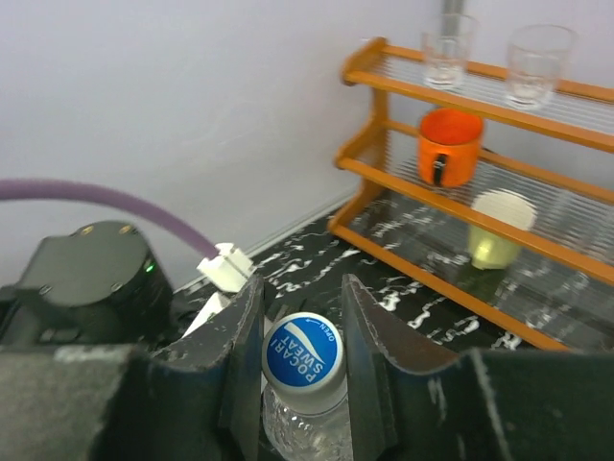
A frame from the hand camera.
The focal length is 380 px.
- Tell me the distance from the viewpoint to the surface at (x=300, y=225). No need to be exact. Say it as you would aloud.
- thirty inches
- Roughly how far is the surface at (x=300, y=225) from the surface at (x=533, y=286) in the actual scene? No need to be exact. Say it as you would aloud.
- seventeen inches
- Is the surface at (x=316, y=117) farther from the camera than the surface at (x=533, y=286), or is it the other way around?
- the surface at (x=316, y=117)
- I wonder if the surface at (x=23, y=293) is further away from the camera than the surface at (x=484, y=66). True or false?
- false
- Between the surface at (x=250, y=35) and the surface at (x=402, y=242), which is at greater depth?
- the surface at (x=402, y=242)
